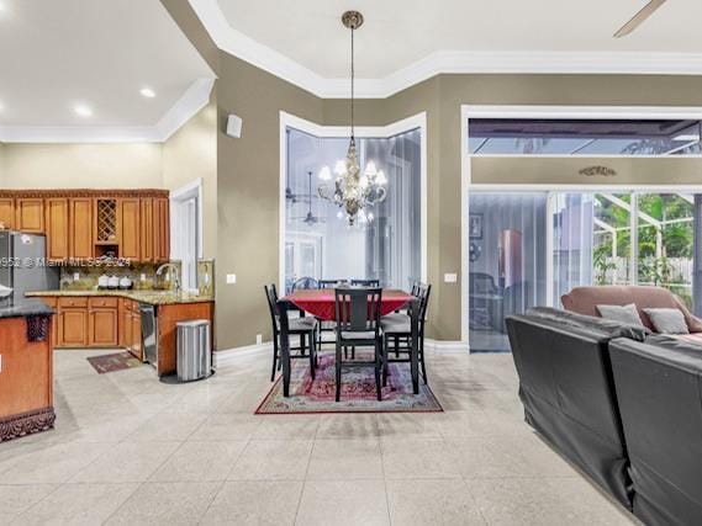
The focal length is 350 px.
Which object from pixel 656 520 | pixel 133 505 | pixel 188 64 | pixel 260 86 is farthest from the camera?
pixel 260 86

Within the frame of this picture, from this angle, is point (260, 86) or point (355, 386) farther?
point (260, 86)

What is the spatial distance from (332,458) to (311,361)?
5.35 ft

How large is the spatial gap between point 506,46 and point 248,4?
337 cm

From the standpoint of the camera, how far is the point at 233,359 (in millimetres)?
4516

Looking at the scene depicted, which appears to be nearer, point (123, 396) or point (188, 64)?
point (123, 396)

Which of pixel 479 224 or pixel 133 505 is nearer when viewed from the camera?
pixel 133 505

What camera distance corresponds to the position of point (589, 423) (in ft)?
6.53

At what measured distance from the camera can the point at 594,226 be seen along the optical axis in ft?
16.9

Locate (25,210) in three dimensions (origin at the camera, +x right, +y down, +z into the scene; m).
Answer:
(-5.05, -0.82, 5.49)

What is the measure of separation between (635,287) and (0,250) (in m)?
8.44

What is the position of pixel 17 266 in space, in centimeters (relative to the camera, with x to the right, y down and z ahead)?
(-480, 5, 511)

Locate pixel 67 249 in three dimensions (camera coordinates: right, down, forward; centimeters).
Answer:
(-443, -21, 553)

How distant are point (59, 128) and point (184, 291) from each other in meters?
3.61

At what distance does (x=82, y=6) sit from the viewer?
3146mm

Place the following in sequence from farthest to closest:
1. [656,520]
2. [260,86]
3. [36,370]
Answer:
[260,86], [36,370], [656,520]

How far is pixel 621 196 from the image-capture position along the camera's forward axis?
5.05m

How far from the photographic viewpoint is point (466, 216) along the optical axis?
16.3 feet

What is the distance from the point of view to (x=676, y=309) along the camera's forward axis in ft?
13.2

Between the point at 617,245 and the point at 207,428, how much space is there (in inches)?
227

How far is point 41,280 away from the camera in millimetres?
5456

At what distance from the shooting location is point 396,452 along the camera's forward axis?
239 centimetres

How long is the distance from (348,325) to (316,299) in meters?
0.41
